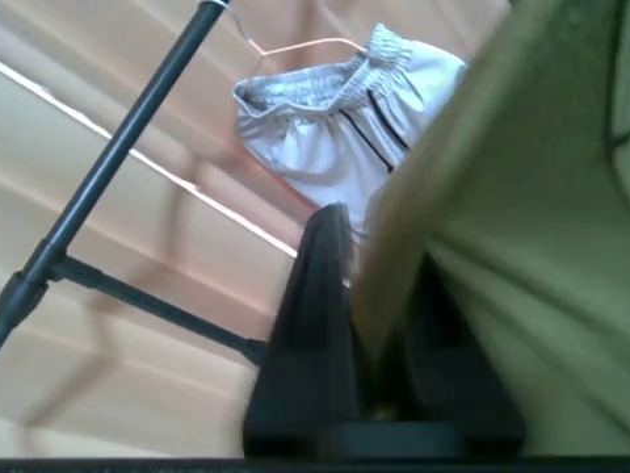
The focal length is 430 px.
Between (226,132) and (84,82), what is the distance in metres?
0.215

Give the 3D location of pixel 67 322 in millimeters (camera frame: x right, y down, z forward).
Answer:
(-364, 127, 638)

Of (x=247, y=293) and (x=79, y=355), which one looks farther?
(x=247, y=293)

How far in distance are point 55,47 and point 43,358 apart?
16.60 inches

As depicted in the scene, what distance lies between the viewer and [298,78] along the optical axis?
557 mm

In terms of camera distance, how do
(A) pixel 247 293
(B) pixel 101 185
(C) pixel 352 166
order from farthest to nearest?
(A) pixel 247 293
(C) pixel 352 166
(B) pixel 101 185

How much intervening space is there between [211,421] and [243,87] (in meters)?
0.580

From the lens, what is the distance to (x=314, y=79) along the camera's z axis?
1.778 feet

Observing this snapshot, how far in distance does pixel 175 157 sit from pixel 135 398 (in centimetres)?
39.2

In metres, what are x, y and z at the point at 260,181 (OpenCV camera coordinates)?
(-0.093, -0.094, 0.738)

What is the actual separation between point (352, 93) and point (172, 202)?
1.091 feet

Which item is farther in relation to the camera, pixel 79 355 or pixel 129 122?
pixel 79 355

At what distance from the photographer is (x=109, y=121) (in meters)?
0.583

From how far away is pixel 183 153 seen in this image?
0.632 m

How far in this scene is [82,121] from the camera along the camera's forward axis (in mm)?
571

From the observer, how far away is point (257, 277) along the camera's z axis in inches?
31.07

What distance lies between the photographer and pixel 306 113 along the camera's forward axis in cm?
56.1

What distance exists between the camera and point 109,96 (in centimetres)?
57.9

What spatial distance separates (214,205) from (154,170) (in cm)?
10.5

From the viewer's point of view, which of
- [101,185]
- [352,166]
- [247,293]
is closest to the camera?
[101,185]

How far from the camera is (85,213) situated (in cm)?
43.6

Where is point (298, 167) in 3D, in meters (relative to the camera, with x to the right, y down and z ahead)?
(-0.025, -0.107, 0.665)

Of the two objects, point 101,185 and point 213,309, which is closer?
point 101,185
